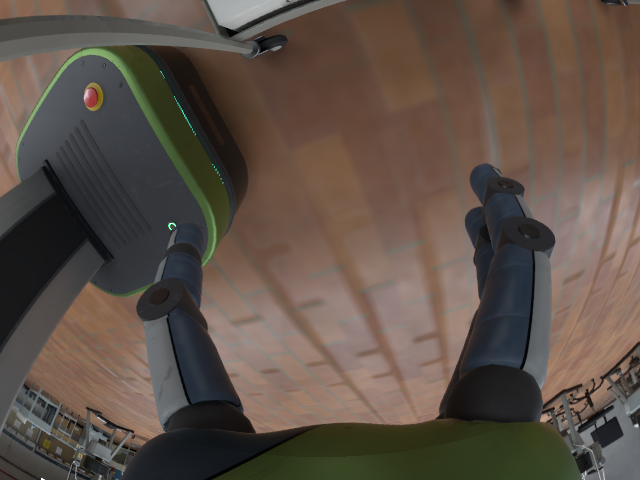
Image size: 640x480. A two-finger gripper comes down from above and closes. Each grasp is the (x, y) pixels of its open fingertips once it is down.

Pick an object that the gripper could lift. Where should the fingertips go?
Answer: [[91, 79], [95, 114]]

